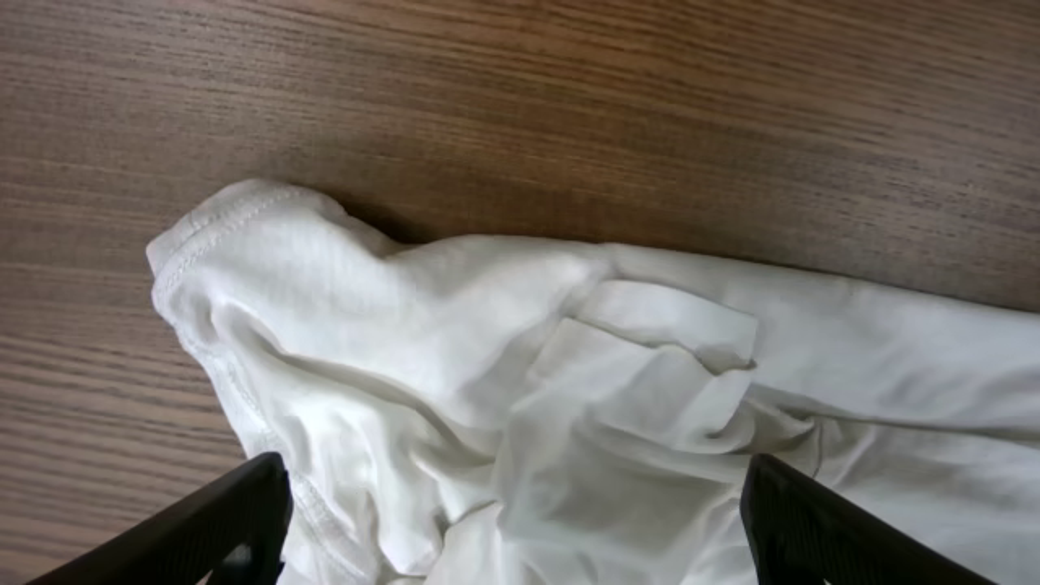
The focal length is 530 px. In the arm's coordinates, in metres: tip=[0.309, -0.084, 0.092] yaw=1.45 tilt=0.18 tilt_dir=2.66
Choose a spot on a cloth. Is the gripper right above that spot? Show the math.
Cloth: at (514, 395)
Going straight down, the gripper lands at: (502, 321)
Gap right in the image: about 0.004 m
Gap up in the image: about -0.029 m
Image right, in the arm's axes = (cos(yaw), sin(yaw)) = (cos(1.45), sin(1.45)) = (0.121, 0.993)
Image up, in the arm's axes = (-sin(yaw), cos(yaw)) = (-0.993, 0.121)
Move = gap right * image right + gap up * image up = 0.004 * (0.121, 0.993) + (-0.029) * (-0.993, 0.121) = (0.029, 0.000) m
New position = tip + move = (0.309, -0.084) + (0.029, 0.000) = (0.338, -0.084) m
Distance to move = sqrt(0.029^2 + 0.000^2) = 0.029 m
Lined up (within 0.02 m)? 0.029 >= 0.02, so no
